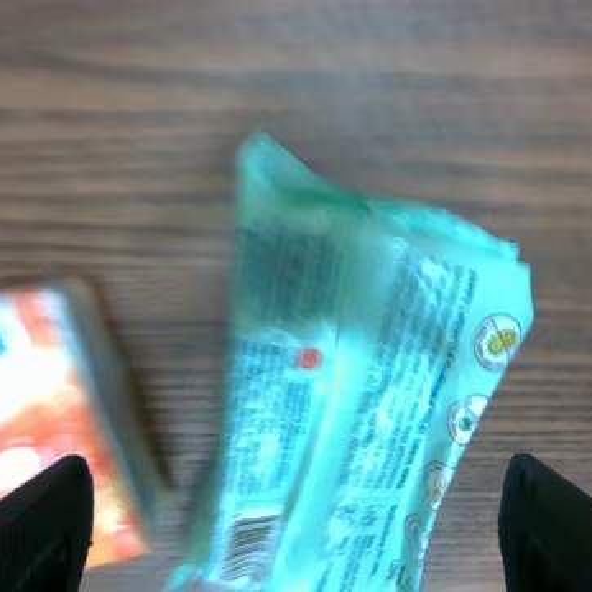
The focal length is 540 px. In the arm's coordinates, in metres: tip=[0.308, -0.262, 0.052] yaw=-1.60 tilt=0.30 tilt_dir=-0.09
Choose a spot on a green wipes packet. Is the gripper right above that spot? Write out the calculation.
Green wipes packet: pixel (383, 295)
Going straight down, the gripper lands at: (283, 412)
Offset right in the image ≈ 0.022 m
Offset up in the image ≈ 0.031 m
Image right, in the arm's axes = (cos(yaw), sin(yaw)) = (cos(-1.60), sin(-1.60)) = (-0.029, -1.000)
Image up, in the arm's axes = (-sin(yaw), cos(yaw)) = (1.000, -0.029)
Move = offset right × image right + offset up × image up = 0.022 × (-0.029, -1.000) + 0.031 × (1.000, -0.029) = (0.030, -0.023) m
New position = tip + move = (0.308, -0.262) + (0.030, -0.023) = (0.338, -0.285) m
Distance to move = √(0.030² + (-0.023)²) = 0.038 m
Lined up (within 0.02 m)? 0.038 ≥ 0.02, so no
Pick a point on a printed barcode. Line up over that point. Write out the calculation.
Printed barcode: pixel (252, 533)
Going straight down, the gripper lands at: (283, 412)
Offset right in the image ≈ -0.008 m
Offset up in the image ≈ -0.034 m
Image right, in the arm's axes = (cos(yaw), sin(yaw)) = (cos(-1.60), sin(-1.60)) = (-0.029, -1.000)
Image up, in the arm's axes = (-sin(yaw), cos(yaw)) = (1.000, -0.029)
Move = offset right × image right + offset up × image up = -0.008 × (-0.029, -1.000) + (-0.034) × (1.000, -0.029) = (-0.034, 0.009) m
New position = tip + move = (0.308, -0.262) + (-0.034, 0.009) = (0.274, -0.253) m
Distance to move = √((-0.034)² + 0.009²) = 0.035 m
Already lined up (within 0.02 m)? 0.035 ≥ 0.02, so no
